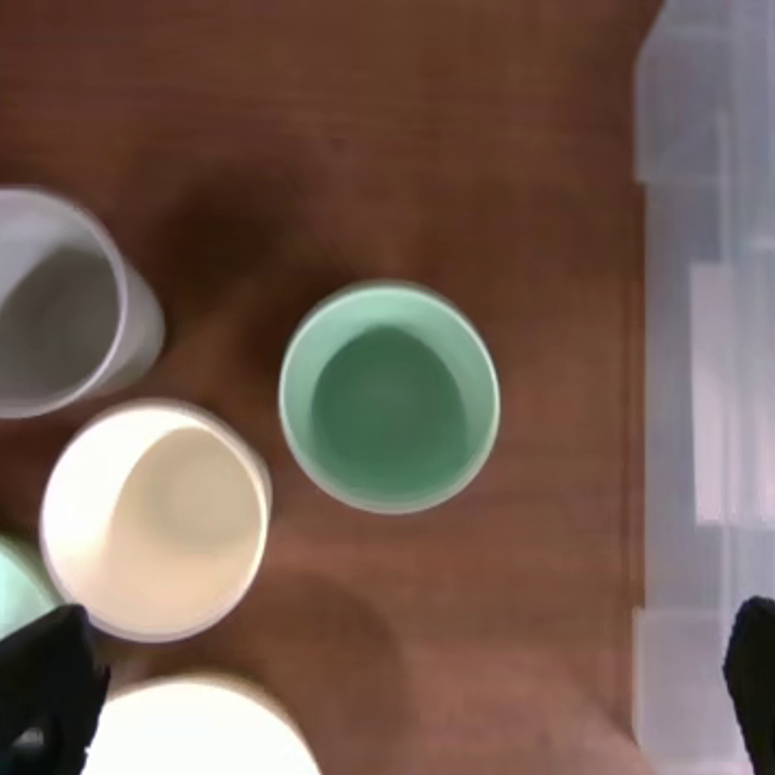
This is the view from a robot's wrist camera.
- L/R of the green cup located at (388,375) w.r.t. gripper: left
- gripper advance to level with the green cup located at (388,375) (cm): 23
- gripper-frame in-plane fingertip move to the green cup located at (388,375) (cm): left 2; down 6
